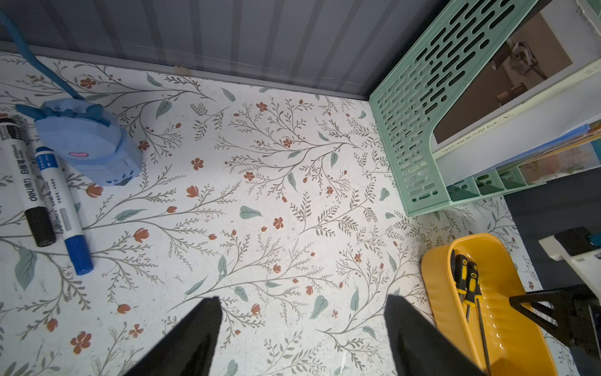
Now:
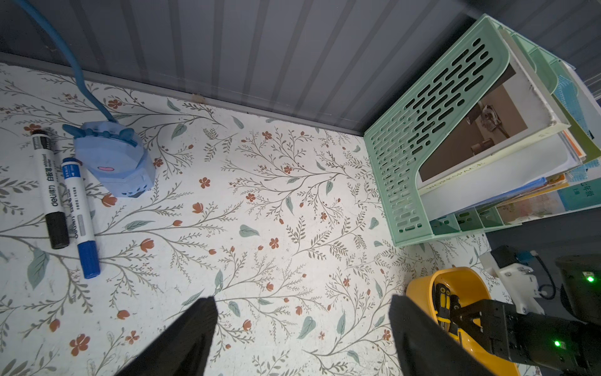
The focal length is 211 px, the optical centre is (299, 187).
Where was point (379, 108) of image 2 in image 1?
[385, 65]
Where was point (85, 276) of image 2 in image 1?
[78, 273]
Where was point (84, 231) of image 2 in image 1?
[70, 225]
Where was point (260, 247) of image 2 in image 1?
[264, 228]
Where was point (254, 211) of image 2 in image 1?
[254, 190]
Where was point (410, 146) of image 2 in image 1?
[422, 104]
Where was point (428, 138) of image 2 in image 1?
[444, 93]
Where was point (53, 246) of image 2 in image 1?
[38, 244]
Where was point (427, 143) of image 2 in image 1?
[443, 98]
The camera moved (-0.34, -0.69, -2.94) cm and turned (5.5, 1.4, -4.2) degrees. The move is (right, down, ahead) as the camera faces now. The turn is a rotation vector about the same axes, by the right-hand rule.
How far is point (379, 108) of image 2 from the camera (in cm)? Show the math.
Same point in image 1: (385, 65)
Lens distortion: small, but non-square pixels can throw off triangulation
Depth ~ 47.7 cm
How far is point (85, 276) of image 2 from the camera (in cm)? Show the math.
Same point in image 1: (78, 273)
Lens distortion: small
Without the rotation = (78, 273) rotated by (-5.5, -1.4, 4.2) degrees = (50, 282)
Shift in x = 50 - 85 = -35 px
Pixels from centre = 50 - 299 = -249 px
Depth = (focal length * move right - pixels from centre * move ahead) / shift = (211 * (-0.34) - (-249) * (-2.94)) / (-35) = (-71.74 - 732.06) / (-35) = -803.8 / (-35) = 23.0 cm
